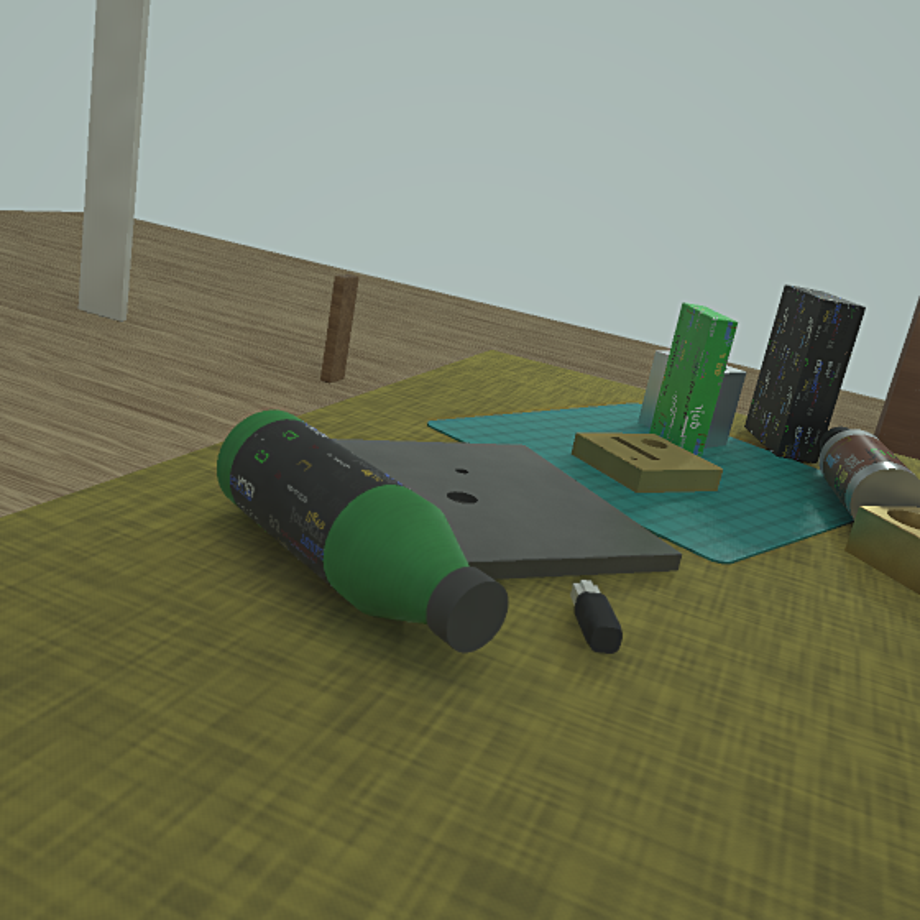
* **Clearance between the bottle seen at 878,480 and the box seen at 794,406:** 1.8 cm
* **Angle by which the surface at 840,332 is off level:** 90°
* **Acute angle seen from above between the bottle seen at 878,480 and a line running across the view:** 81°
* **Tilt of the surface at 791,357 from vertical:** 0°
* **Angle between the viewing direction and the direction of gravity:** 72°
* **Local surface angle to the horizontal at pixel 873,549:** 90°
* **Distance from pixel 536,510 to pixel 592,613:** 12.3 cm
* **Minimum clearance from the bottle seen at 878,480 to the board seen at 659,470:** 8.0 cm
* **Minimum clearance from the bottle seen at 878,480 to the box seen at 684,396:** 8.9 cm
